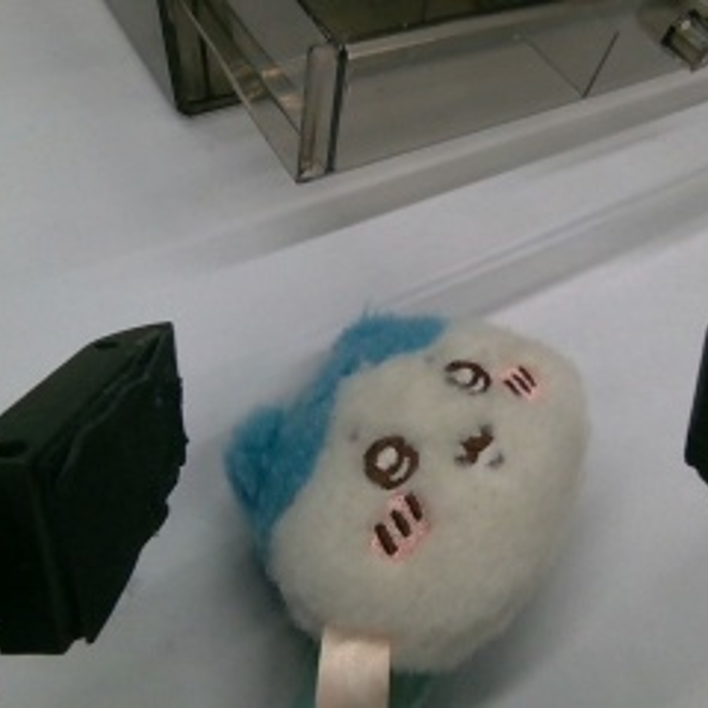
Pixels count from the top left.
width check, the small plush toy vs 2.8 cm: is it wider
Yep.
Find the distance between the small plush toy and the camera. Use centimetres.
Around 9.5 cm.
